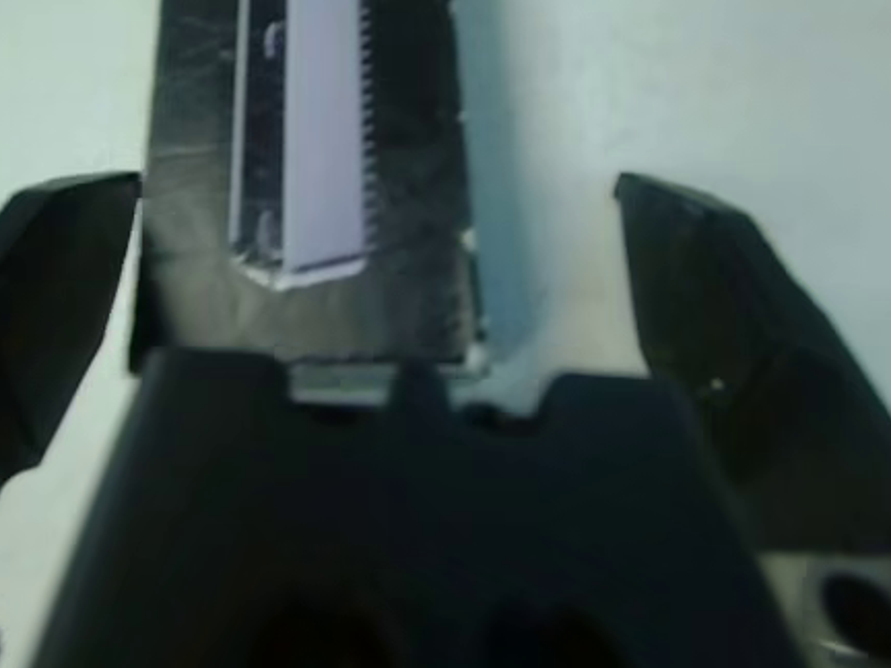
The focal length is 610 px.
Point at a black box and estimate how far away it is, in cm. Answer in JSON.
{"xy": [308, 238], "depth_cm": 10.3}
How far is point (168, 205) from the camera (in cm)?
11.0
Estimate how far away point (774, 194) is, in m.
0.116
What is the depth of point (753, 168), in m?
0.118
